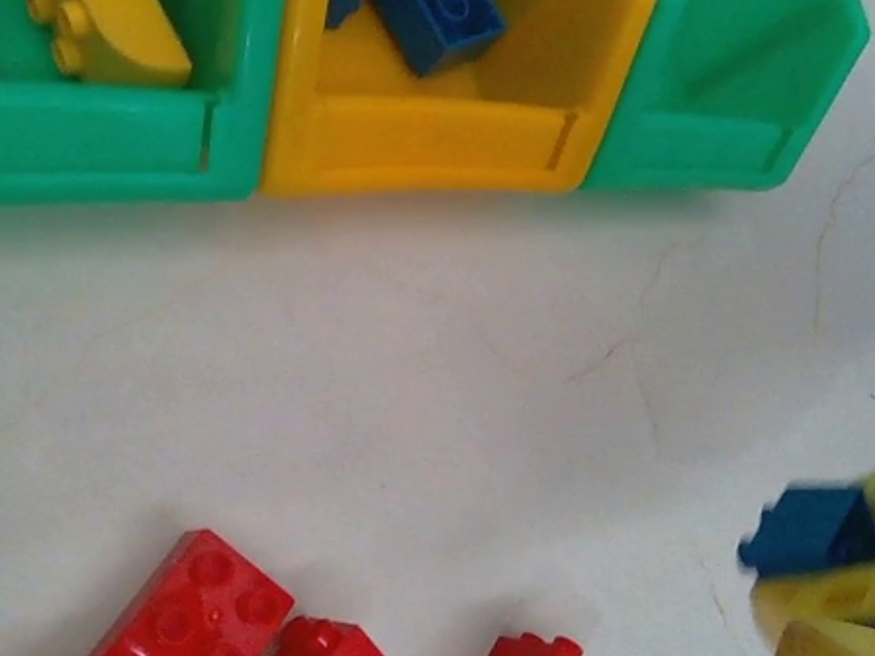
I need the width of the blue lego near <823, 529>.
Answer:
34 millimeters, roughly.
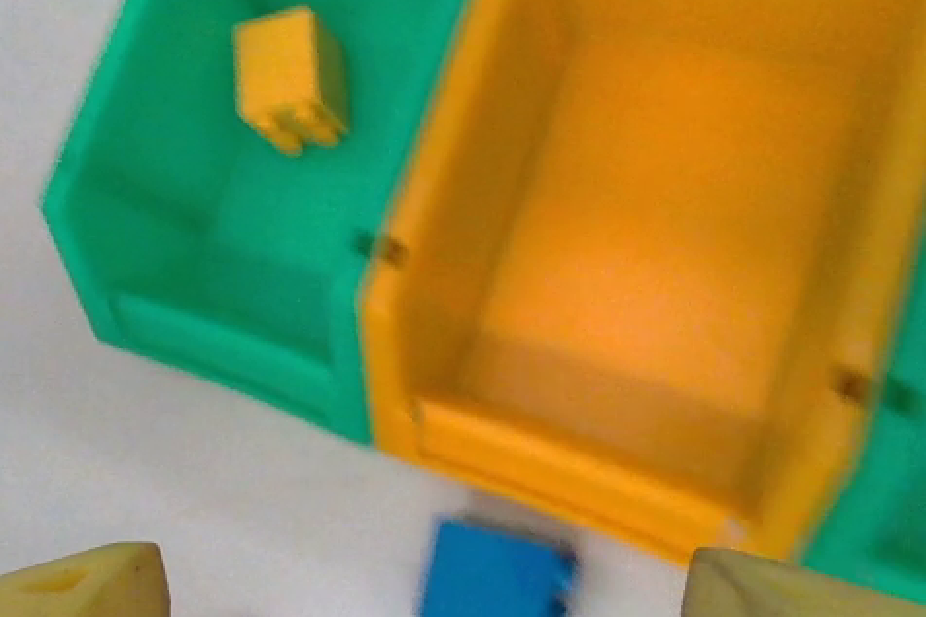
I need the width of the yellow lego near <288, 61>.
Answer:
41 millimeters, roughly.
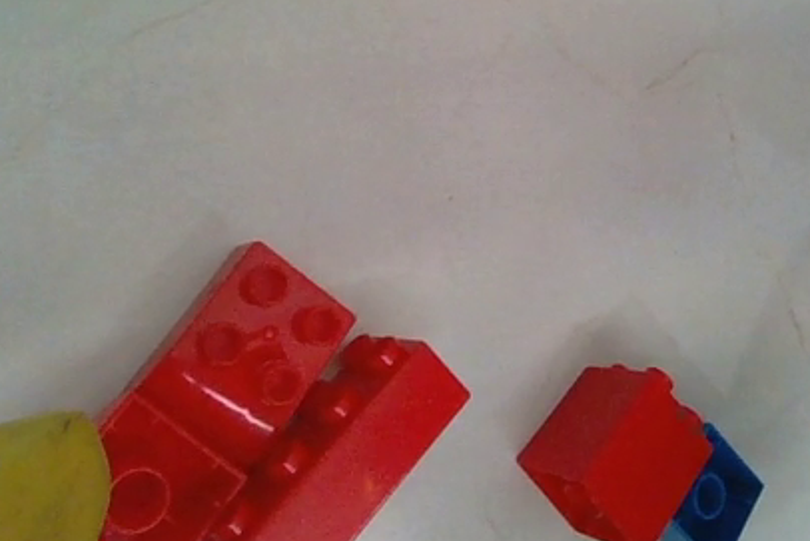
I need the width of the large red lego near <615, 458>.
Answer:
42 millimeters, roughly.
